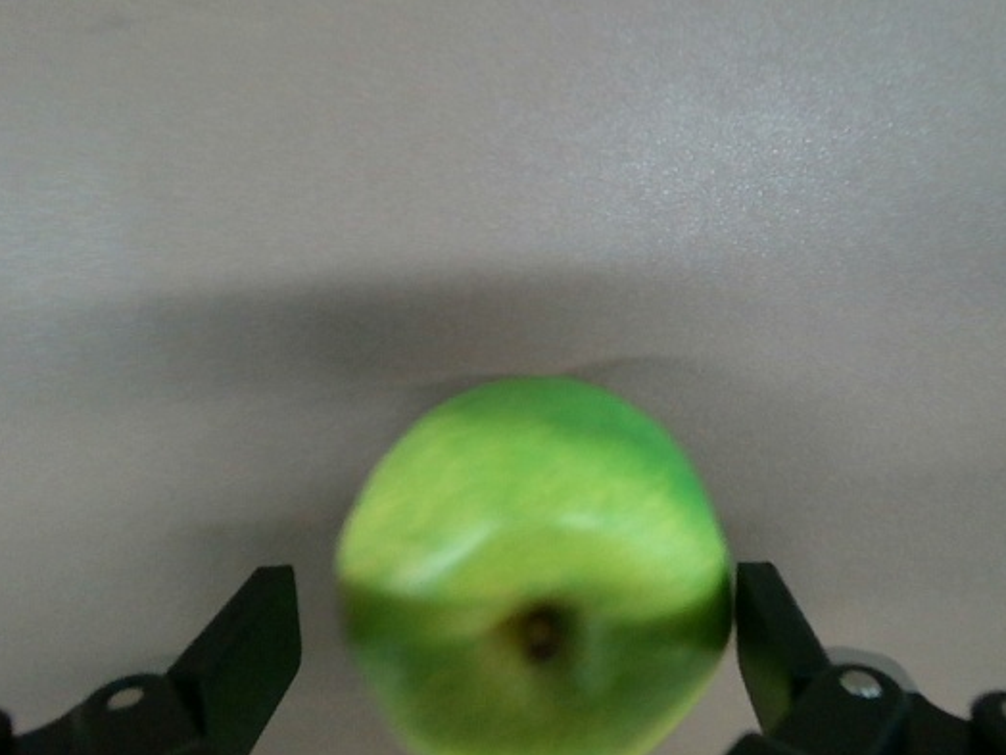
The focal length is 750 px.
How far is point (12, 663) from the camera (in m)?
0.21
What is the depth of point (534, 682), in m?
0.14
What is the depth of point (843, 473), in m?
0.20
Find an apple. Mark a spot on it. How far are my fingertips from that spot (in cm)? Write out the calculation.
Where the fingertips would meet: at (516, 579), depth: about 16.4 cm
Apple: at (532, 565), depth: about 13.2 cm
Forward = object depth - fingertip depth = 13.2 - 16.4 = -3.2 cm
Right of the fingertips: about 0.5 cm
Down from the fingertips: about -1.4 cm
Total distance = sqrt(forward^2 + right^2 + down^2) = sqrt((-3.2)^2 + 0.5^2 + (-1.4)^2) = 3.5 cm
